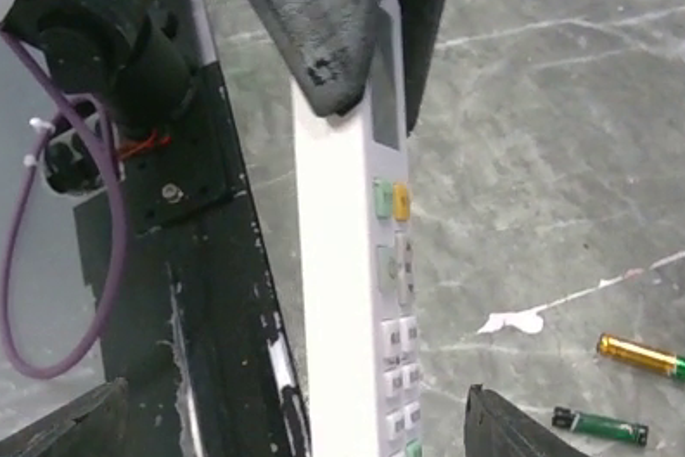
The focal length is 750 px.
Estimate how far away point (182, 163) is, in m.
0.496
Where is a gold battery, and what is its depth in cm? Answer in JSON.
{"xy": [637, 355], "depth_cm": 35.5}
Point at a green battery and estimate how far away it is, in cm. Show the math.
Pixel: (587, 424)
Edge pixels: (554, 416), (647, 436)
Size in pixels = √((647 − 554)² + (436 − 416)²) = 95 px
Real size ≈ 4.2 cm
Depth = focal length × real size ÷ size in pixels = 750 × 4.2 ÷ 95 = 33.2 cm
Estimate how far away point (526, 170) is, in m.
0.417
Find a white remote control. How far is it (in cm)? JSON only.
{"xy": [362, 338], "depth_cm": 18.5}
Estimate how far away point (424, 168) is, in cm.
44.1
